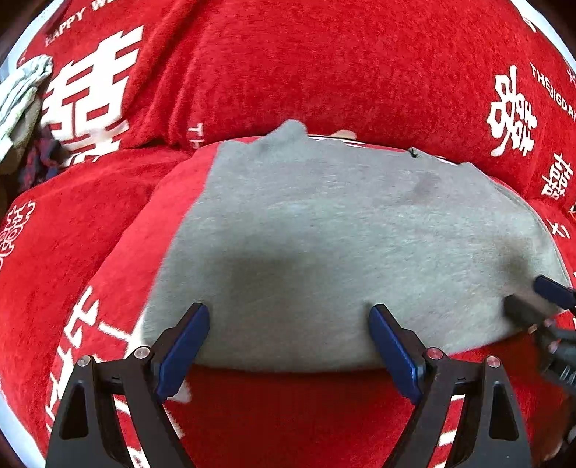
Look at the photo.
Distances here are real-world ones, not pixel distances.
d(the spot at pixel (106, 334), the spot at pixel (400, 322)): 18.8 centimeters
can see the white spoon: False
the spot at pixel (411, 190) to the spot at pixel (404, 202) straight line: 3.3 centimeters
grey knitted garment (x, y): (353, 243)
